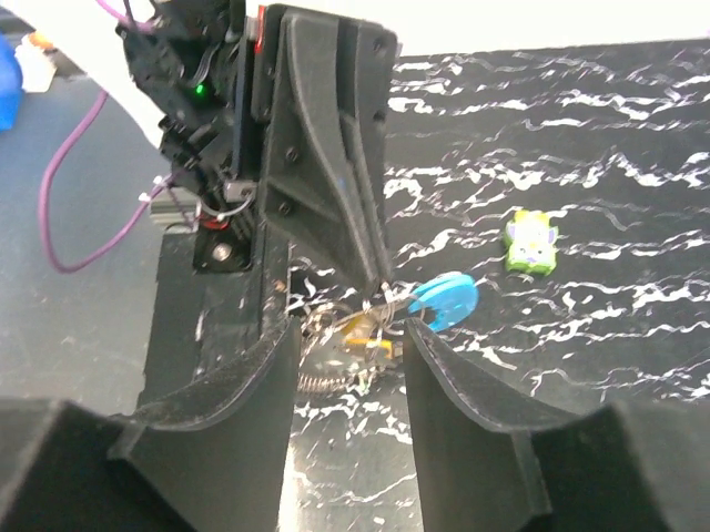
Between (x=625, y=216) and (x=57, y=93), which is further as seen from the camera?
(x=57, y=93)

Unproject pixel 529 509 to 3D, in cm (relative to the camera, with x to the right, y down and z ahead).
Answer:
(1.8, 2.5, 4.4)

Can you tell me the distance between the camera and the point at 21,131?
61.6 centimetres

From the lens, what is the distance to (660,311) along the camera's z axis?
1.496 ft

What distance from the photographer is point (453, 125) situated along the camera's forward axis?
578 millimetres

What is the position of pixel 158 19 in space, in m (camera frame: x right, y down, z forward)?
(-0.123, -0.157, 0.268)

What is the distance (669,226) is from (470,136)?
25.6cm

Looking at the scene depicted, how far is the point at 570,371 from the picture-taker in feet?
1.424

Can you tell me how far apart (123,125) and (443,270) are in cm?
48.9

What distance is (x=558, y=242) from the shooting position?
1.631 ft

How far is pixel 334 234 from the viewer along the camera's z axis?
0.202 m

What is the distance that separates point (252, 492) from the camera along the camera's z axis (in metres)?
0.071

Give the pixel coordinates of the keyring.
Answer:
(442, 300)

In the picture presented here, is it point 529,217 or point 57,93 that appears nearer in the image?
point 529,217

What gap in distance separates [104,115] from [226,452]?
27.78 inches

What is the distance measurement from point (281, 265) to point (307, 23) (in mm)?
348

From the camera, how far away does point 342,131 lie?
7.91 inches

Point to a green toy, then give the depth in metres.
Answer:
(530, 242), 0.478 metres

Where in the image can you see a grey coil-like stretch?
(323,382)

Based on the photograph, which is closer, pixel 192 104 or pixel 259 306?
pixel 192 104
